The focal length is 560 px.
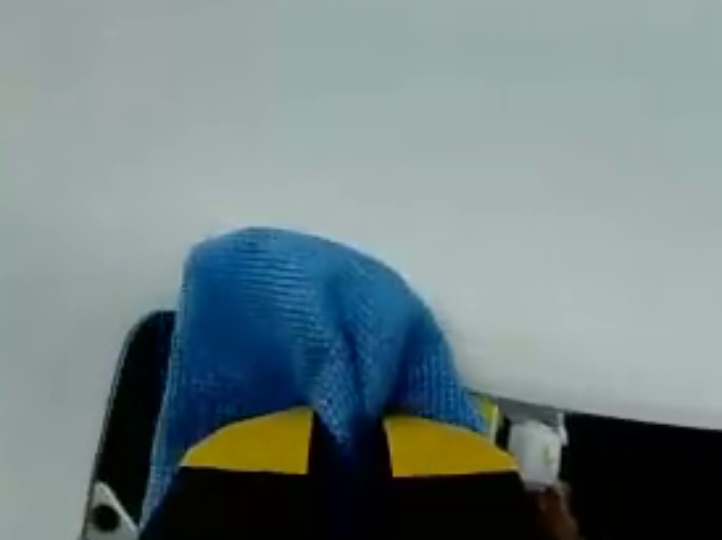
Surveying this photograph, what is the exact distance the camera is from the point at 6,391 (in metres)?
0.170

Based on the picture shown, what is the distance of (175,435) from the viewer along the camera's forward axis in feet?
0.387

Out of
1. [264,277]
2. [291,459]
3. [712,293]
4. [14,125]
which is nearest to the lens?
[291,459]

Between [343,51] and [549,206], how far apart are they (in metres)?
0.080

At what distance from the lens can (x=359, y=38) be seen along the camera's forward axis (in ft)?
0.542

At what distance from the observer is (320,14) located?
0.169m

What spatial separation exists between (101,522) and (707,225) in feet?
0.669

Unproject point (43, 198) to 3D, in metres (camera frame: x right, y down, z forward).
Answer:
(-0.115, -0.022, 0.178)

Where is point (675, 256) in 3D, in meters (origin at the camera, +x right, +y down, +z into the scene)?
(0.089, 0.000, 0.140)

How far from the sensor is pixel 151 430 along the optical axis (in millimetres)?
155

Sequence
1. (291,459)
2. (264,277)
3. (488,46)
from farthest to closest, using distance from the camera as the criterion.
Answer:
(488,46) > (264,277) > (291,459)

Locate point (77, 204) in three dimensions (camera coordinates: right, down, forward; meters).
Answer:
(-0.098, -0.020, 0.174)

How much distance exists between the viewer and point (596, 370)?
13.9 cm

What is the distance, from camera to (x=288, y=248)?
116 mm

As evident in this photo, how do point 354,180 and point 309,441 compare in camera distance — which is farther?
point 354,180

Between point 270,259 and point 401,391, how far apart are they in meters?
0.039

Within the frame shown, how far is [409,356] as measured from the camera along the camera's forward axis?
0.115 metres

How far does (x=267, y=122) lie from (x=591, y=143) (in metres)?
0.099

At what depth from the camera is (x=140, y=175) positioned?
172 mm

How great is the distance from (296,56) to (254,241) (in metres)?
0.080

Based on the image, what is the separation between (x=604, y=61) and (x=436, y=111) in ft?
0.185

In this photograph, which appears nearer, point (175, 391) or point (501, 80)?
point (175, 391)
